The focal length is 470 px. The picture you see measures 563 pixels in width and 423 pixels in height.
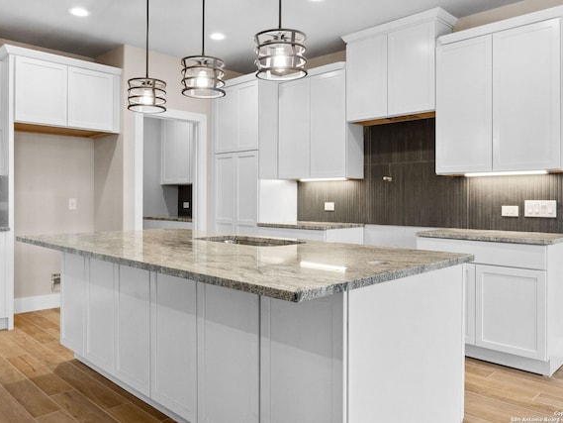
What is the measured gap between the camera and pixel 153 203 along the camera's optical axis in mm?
6791

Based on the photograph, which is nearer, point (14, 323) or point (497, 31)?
point (497, 31)

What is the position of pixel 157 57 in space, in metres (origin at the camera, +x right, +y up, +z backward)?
(-1.36, 1.69, -5.11)

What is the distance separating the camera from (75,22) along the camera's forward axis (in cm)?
423

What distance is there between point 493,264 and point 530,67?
55.1 inches

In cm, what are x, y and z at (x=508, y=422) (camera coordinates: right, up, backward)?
(119, -110, -245)

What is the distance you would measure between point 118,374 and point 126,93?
3.12 metres

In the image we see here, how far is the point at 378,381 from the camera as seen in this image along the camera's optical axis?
5.58 ft

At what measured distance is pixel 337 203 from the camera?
4.96 meters

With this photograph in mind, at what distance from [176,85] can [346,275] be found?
422cm

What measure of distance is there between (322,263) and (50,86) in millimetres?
3719

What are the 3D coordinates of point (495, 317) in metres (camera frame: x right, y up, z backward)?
(1.48, -0.73, -3.24)

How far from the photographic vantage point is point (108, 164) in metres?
5.08

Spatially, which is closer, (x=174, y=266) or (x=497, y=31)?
(x=174, y=266)

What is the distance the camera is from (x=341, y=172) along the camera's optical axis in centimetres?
454

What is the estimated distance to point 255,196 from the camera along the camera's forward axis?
16.4 feet

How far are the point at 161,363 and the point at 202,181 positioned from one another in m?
3.36

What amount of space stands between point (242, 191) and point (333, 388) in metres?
3.74

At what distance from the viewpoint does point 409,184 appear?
4335mm

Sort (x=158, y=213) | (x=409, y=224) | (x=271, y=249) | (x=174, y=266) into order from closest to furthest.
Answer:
(x=174, y=266) < (x=271, y=249) < (x=409, y=224) < (x=158, y=213)

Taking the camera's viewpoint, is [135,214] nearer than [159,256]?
No

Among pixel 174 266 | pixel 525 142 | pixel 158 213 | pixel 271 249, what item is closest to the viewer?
pixel 174 266

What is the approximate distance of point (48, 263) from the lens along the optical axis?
4.98m
